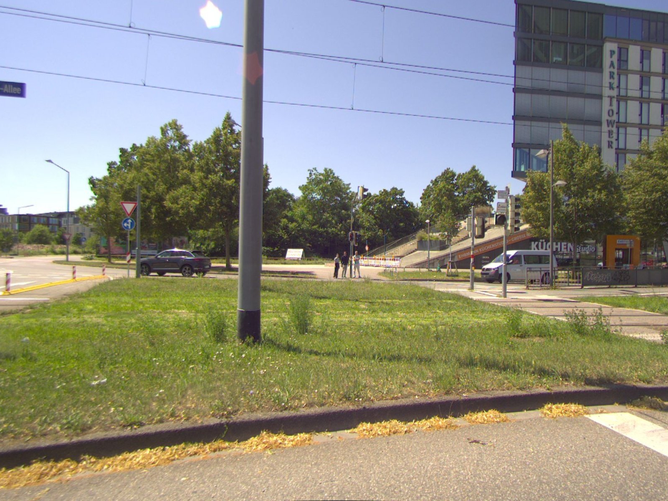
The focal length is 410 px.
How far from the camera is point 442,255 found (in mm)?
44645

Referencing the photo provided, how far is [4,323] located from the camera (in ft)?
22.0

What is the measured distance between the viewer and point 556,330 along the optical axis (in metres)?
7.40

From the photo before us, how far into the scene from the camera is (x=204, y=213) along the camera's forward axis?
31.8 m

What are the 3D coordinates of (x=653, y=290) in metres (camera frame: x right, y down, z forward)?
(13.65, 1.63, 17.33)

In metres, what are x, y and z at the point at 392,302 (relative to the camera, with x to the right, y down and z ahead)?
(1.68, 1.45, 11.83)

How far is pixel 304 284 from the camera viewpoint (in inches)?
598

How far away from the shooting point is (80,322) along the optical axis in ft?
23.3

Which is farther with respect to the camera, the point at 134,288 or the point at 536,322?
the point at 134,288

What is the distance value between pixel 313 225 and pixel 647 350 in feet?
211

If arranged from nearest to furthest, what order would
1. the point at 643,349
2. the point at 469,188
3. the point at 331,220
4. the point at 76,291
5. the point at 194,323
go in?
the point at 643,349 < the point at 194,323 < the point at 76,291 < the point at 331,220 < the point at 469,188

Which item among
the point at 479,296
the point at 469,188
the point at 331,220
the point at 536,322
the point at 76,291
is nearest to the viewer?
the point at 536,322

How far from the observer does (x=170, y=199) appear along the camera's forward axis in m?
36.6

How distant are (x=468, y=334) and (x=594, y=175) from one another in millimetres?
27552

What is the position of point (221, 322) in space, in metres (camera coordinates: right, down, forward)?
(-2.08, 1.29, 7.64)

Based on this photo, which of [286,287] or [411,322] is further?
[411,322]

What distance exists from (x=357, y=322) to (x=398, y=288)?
25.1 ft

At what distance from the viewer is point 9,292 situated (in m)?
11.6

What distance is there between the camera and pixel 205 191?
34.0 m

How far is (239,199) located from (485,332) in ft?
89.4

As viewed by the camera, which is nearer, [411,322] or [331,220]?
[411,322]

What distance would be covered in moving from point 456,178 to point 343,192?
23347 millimetres

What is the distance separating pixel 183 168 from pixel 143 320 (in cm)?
3376
